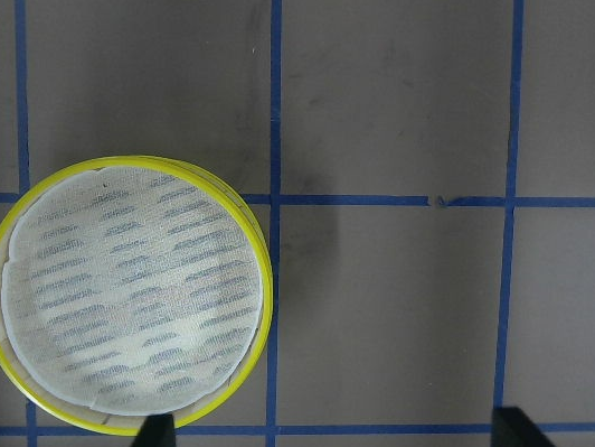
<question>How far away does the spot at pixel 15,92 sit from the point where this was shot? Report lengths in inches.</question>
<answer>19</answer>
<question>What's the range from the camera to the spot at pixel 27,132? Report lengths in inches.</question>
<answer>20</answer>
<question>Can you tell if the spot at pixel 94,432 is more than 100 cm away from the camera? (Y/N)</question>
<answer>N</answer>
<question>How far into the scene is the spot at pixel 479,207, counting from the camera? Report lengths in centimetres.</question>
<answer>52</answer>
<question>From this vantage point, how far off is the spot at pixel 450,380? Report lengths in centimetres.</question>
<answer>54</answer>
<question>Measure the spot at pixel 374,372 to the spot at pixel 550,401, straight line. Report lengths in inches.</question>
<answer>8</answer>
